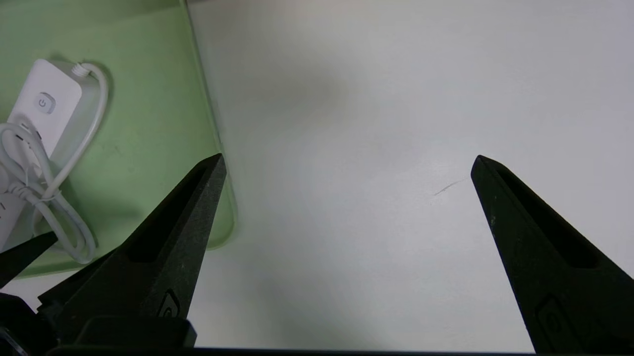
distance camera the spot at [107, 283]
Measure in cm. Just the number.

6.7

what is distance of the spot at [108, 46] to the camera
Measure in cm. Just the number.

29.9

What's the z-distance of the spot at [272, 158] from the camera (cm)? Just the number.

30.8

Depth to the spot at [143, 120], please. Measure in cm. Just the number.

30.9

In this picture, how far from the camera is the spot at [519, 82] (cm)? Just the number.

27.7

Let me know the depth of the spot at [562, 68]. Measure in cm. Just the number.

27.2

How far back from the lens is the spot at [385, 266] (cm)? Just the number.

31.9

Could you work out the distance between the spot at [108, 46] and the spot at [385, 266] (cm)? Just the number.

33.9

